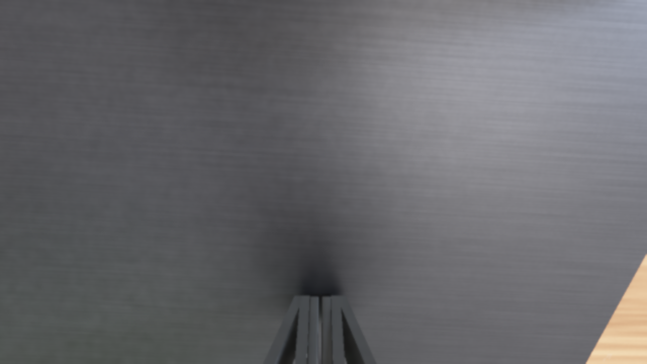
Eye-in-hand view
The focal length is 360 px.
What depth does the camera see pixel [140, 99] at? In m, please. 0.077
i need the depth for pixel [67, 287]
In m, please. 0.099
Pixel [111, 264] — depth? In m, please. 0.096
Give me the range from the camera to pixel [28, 311]. In m, please. 0.103
From this vantage point, how far off is pixel [334, 195]? In m, please. 0.087
Guess how far pixel [563, 127] is from the lens. In m, please. 0.080
In this picture, how far from the camera is pixel [506, 286]? In m, please. 0.099
